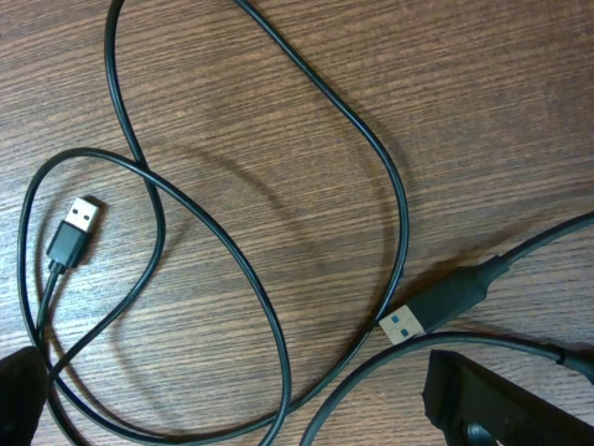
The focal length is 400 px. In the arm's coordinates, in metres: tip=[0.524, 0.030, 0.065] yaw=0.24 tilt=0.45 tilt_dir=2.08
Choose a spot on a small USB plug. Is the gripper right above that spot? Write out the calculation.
Small USB plug: pixel (73, 232)
Going straight down, the gripper lands at: (262, 316)
Error right in the image ≈ -0.085 m
Error up in the image ≈ 0.030 m
Image right, in the arm's axes = (cos(yaw), sin(yaw)) = (cos(0.24), sin(0.24)) = (0.971, 0.238)
Image up, in the arm's axes = (-sin(yaw), cos(yaw)) = (-0.238, 0.971)
Move = error right × image right + error up × image up = -0.085 × (0.971, 0.238) + 0.030 × (-0.238, 0.971) = (-0.090, 0.009) m
Target = tip + move = (0.524, 0.030) + (-0.090, 0.009) = (0.434, 0.039) m
Length of the move = √((-0.090)² + 0.009²) = 0.090 m
Lined up (within 0.02 m)? 0.090 ≥ 0.02, so no
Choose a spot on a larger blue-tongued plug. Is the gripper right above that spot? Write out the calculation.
Larger blue-tongued plug: pixel (438, 307)
Going straight down, the gripper lands at: (262, 316)
Error right in the image ≈ 0.066 m
Error up in the image ≈ 0.003 m
Image right, in the arm's axes = (cos(yaw), sin(yaw)) = (cos(0.24), sin(0.24)) = (0.971, 0.238)
Image up, in the arm's axes = (-sin(yaw), cos(yaw)) = (-0.238, 0.971)
Move = error right × image right + error up × image up = 0.066 × (0.971, 0.238) + 0.003 × (-0.238, 0.971) = (0.063, 0.019) m
Target = tip + move = (0.524, 0.030) + (0.063, 0.019) = (0.587, 0.049) m
Length of the move = √(0.063² + 0.019²) = 0.066 m
Lined up (within 0.02 m)? 0.066 ≥ 0.02, so no
